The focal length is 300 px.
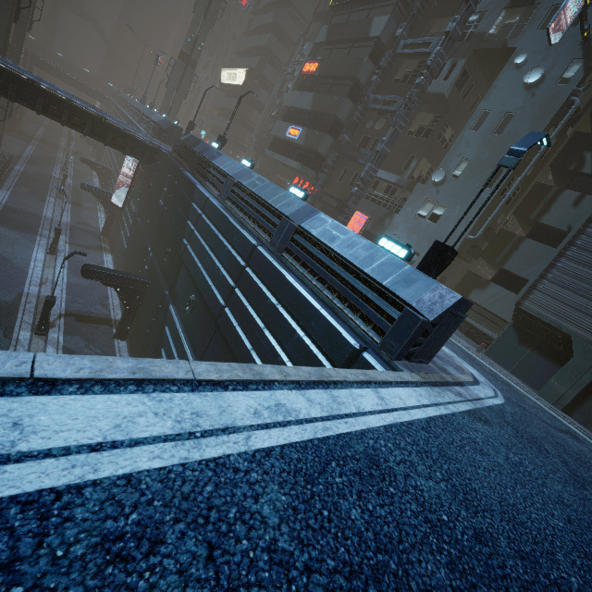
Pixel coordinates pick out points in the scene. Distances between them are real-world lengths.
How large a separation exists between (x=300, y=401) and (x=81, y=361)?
2268mm

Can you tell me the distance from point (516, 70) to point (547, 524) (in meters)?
23.6

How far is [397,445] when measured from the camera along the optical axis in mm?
3854

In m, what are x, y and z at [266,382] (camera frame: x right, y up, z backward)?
(-0.35, -1.05, -3.60)

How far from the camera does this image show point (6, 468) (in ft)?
5.36

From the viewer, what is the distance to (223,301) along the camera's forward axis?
12.1 metres

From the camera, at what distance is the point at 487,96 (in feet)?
61.2

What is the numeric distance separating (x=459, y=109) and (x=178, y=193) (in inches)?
843

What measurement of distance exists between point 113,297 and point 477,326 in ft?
87.4

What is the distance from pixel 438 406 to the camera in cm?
581

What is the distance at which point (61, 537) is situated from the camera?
1.51 meters

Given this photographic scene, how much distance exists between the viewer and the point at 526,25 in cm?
1778

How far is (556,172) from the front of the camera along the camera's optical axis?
1714 centimetres

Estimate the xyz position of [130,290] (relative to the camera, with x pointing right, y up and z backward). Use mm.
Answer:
(-10468, 323, -18766)

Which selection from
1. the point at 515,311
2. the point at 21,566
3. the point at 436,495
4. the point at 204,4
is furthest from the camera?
the point at 204,4

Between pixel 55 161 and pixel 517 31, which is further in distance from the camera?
pixel 55 161

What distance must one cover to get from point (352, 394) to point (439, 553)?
2.02m

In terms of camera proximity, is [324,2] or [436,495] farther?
[324,2]

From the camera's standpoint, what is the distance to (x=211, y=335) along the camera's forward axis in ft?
41.2

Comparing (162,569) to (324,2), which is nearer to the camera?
(162,569)

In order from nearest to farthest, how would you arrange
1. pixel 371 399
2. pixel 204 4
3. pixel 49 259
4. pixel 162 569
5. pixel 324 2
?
pixel 162 569 < pixel 371 399 < pixel 49 259 < pixel 324 2 < pixel 204 4

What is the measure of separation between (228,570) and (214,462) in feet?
2.24

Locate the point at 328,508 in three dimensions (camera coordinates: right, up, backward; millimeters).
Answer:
(276, -1783, -2486)
